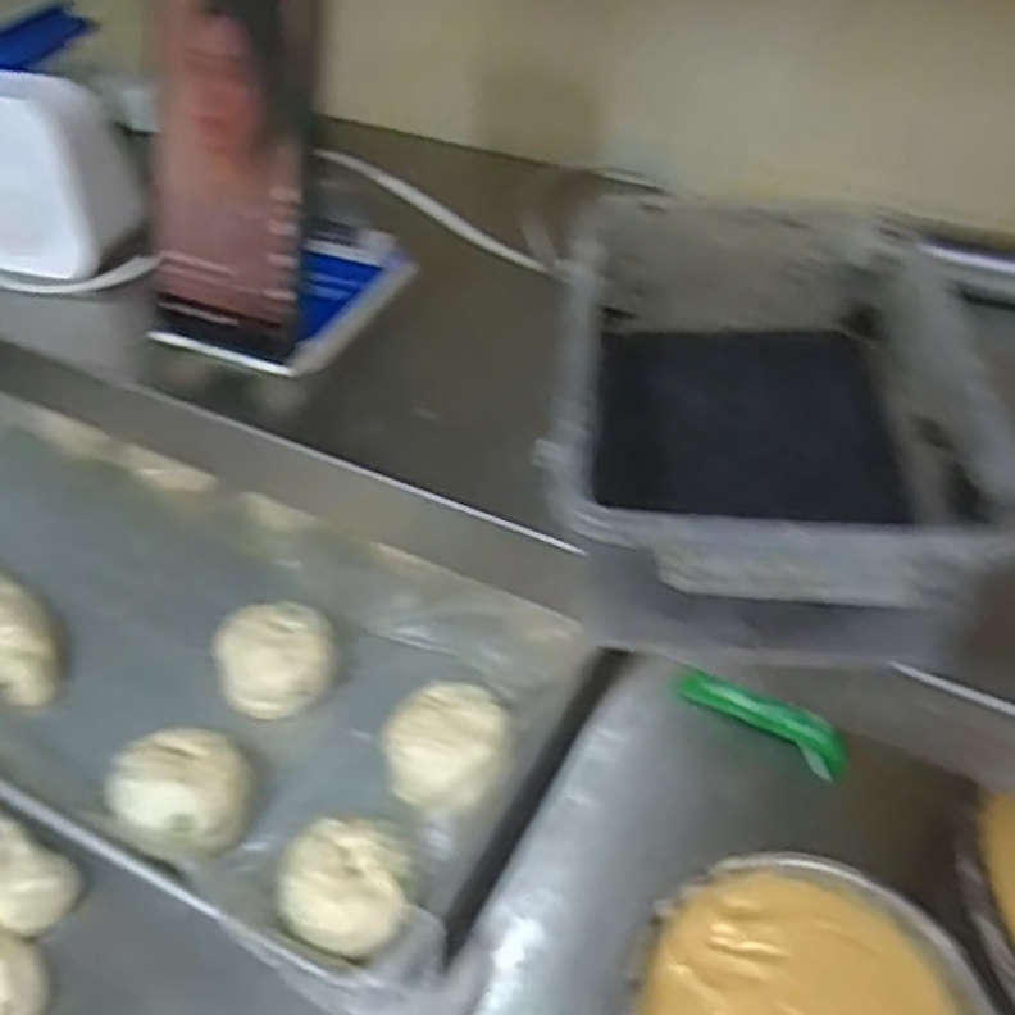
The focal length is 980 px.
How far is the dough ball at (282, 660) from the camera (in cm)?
65.5
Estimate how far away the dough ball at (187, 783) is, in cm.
58.4
